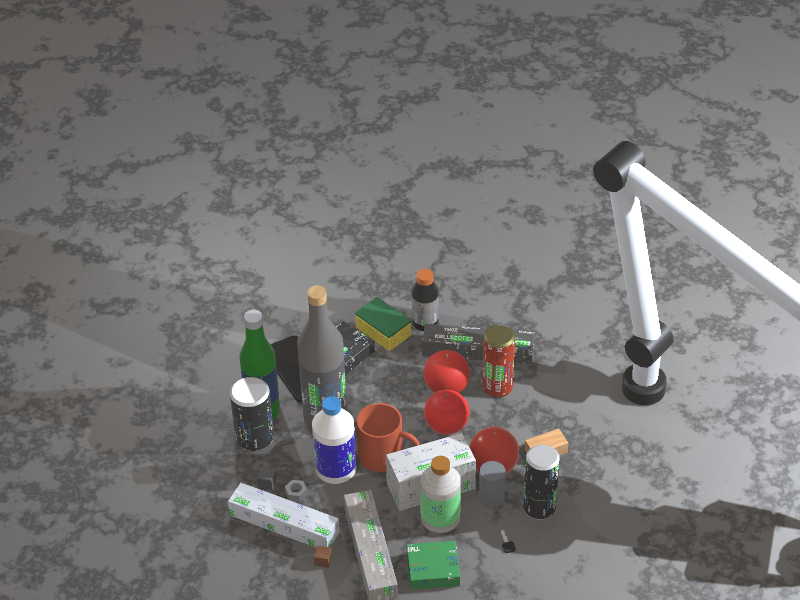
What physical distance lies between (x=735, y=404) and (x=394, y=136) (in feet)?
3.11

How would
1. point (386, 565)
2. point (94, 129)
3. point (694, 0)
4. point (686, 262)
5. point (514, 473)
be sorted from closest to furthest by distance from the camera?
point (386, 565)
point (514, 473)
point (686, 262)
point (94, 129)
point (694, 0)

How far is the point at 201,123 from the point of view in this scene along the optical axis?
3574 millimetres

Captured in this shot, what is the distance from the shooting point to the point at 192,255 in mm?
3294

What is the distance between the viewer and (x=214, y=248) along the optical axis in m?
3.31

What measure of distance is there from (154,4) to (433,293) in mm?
1189

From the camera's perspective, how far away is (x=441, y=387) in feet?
9.80

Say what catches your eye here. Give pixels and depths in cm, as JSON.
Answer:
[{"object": "bottle", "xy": [440, 496], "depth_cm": 275.3}, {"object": "cylinder", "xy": [492, 484], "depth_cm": 281.1}]

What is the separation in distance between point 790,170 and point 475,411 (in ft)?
2.95

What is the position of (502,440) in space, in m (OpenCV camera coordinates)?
(0.169, 0.232, 2.857)

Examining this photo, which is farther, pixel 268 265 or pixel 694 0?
pixel 694 0

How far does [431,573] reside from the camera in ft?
8.96

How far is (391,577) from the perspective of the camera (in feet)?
8.90

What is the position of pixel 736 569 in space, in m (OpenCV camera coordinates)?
(0.535, 0.429, 2.759)

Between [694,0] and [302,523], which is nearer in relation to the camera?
[302,523]

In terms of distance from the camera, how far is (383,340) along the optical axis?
310.0cm

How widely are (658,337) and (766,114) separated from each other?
0.84 meters

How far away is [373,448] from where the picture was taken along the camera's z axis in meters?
2.87
